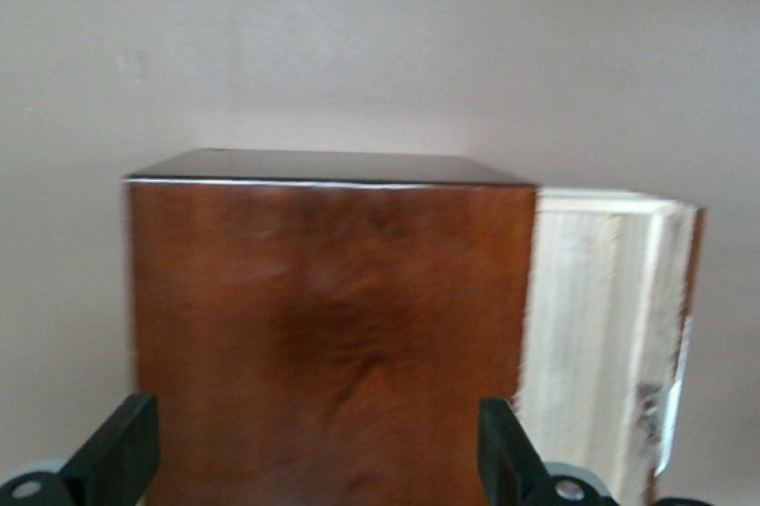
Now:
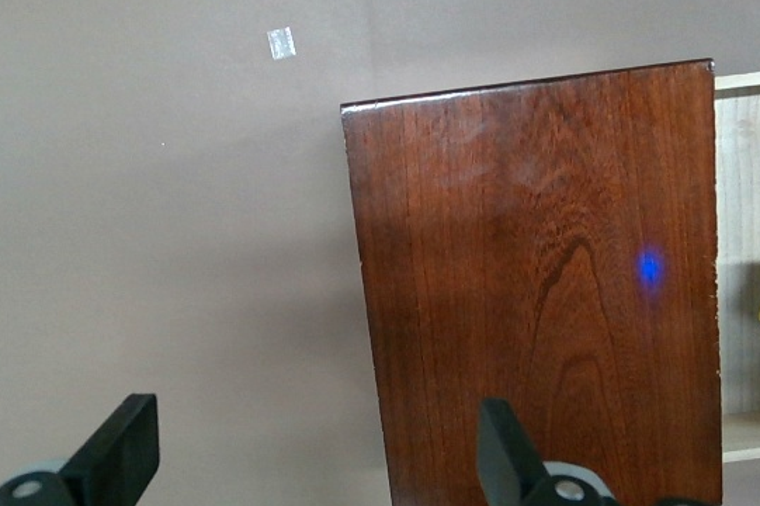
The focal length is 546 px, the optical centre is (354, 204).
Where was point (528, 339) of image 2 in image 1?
[312, 454]
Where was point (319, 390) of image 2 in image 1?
hidden
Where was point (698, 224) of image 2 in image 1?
[504, 355]
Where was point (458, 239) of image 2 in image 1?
[245, 340]
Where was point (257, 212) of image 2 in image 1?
[84, 246]
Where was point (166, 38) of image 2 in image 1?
[0, 39]
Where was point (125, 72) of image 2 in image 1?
out of view
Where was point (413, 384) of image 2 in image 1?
[179, 488]
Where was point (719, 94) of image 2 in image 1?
[565, 207]
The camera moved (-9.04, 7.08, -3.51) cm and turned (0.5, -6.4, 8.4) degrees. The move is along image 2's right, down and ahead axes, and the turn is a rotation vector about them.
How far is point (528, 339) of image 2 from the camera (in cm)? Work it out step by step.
Match in image 1: (312, 454)
Lens distortion: small
Corrected for the turn = (312, 454) rotated by (-0.5, 6.4, -8.4) degrees = (410, 459)
Shift in y = 459 - 339 = 120 px
Pixels from centre = 459 - 204 = 255 px
Depth = (focal length * move down - pixels from centre * move ahead) / shift = (546 * 7.08 - 255 * (-3.51)) / 120 = (3865.68 - (-895.05)) / 120 = 4760.73 / 120 = 39.7 cm
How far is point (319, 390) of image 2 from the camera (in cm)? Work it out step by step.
Match in image 1: hidden, so can't triangulate
Estimated depth ~ 62.6 cm
